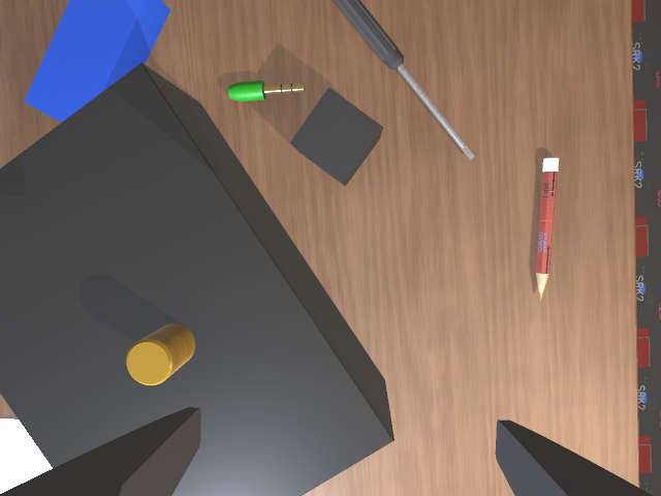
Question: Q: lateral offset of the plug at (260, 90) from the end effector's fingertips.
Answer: For the plug at (260, 90): 2.5 in left.

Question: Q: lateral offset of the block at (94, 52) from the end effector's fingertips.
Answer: For the block at (94, 52): 6.8 in left.

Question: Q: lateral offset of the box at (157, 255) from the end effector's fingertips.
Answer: For the box at (157, 255): 4.2 in left.

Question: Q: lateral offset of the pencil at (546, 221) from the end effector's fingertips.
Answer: For the pencil at (546, 221): 5.5 in right.

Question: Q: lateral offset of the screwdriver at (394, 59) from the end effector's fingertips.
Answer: For the screwdriver at (394, 59): 1.2 in right.

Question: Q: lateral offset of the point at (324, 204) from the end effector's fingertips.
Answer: For the point at (324, 204): 0.7 in left.

